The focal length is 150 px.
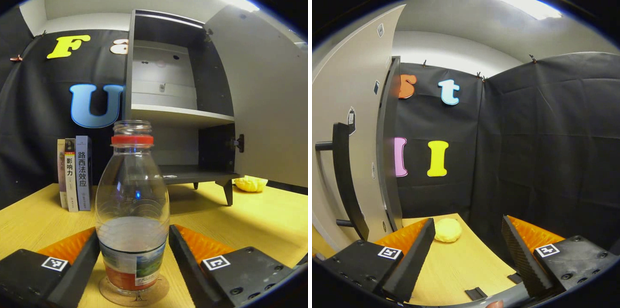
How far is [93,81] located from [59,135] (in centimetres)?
41.3

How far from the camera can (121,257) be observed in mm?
94

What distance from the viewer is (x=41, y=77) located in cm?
61.1

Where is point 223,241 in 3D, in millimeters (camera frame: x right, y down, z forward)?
(173, 229, 267)

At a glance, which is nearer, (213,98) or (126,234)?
(126,234)

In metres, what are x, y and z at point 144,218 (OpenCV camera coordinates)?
(-0.006, 0.053, 0.100)

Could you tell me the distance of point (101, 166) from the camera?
0.754 metres

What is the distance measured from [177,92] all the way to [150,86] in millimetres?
135

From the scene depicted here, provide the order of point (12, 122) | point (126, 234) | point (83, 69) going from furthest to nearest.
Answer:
point (83, 69)
point (12, 122)
point (126, 234)

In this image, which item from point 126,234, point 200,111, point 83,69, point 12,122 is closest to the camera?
point 126,234

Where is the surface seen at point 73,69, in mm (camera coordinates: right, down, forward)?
(-477, -611, 685)

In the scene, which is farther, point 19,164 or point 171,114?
point 19,164

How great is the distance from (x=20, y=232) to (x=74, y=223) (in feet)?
0.541

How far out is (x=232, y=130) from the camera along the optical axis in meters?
0.467

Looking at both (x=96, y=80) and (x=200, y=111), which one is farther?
(x=96, y=80)

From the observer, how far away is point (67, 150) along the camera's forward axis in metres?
0.365

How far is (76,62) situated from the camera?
69.0 centimetres

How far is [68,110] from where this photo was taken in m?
0.688

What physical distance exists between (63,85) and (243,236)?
43.21 inches

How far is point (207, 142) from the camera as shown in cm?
62.8

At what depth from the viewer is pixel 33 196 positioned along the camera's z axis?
0.443 metres

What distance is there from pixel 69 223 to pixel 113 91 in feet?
2.496

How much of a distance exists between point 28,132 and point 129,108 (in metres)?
0.692
